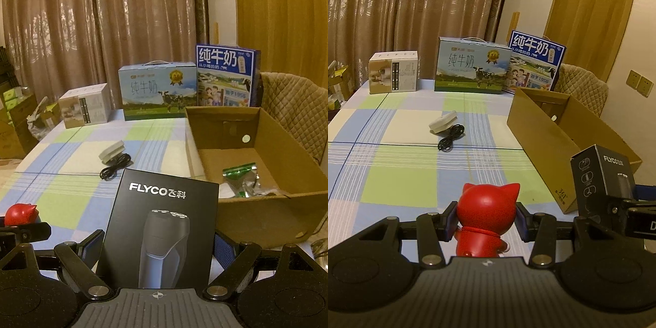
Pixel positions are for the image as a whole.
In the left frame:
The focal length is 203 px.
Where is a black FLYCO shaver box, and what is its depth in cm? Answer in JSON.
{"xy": [161, 230], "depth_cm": 12.4}
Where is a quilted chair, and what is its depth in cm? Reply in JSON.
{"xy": [299, 111], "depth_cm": 66.0}
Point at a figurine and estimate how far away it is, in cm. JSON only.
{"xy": [20, 214], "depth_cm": 17.2}
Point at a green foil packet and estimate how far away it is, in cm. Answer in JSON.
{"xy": [240, 177], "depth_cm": 40.3}
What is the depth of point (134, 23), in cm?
117.8
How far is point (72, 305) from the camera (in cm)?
4.8
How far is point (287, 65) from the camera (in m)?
0.598
